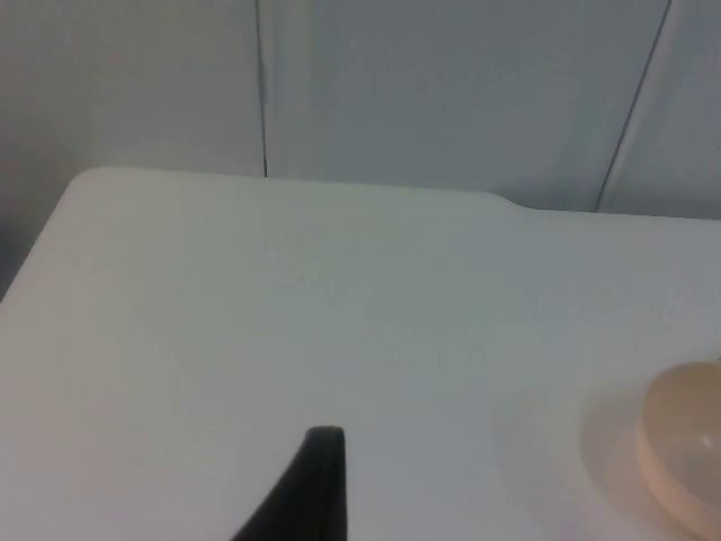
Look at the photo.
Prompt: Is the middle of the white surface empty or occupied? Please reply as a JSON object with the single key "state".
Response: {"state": "empty"}

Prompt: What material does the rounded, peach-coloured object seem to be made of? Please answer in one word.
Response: Plastic

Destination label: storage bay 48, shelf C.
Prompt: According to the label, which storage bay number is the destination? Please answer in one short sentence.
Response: The destination is storage bay 48.

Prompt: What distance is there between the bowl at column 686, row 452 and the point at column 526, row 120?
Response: approx 37 centimetres

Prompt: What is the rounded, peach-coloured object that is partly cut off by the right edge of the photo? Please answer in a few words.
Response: A bowl

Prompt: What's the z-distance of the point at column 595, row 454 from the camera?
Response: The point at column 595, row 454 sits about 56 centimetres away.

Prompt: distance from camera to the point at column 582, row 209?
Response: Depth: 83 centimetres.

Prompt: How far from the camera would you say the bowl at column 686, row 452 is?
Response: Roughly 57 centimetres.

